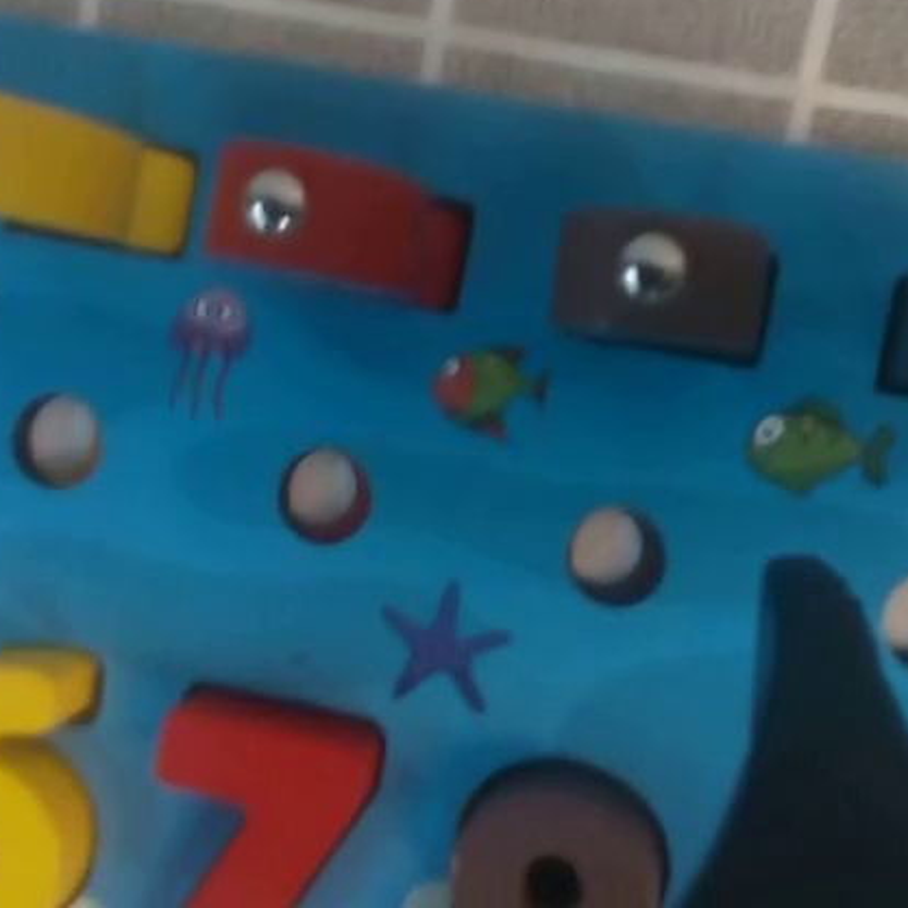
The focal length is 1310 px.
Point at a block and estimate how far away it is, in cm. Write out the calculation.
Position in the image: (643, 277)
Edges: (556, 263), (769, 297)
Size in the image = √((769 - 556)² + (297 - 263)²) = 216 px
Physical size ≈ 2.3 cm
Distance = focal length · physical size / size in the image = 1310 · 2.3 / 216 = 13.9 cm
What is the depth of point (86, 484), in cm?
18.1
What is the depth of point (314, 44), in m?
0.18
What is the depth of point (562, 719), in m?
0.17
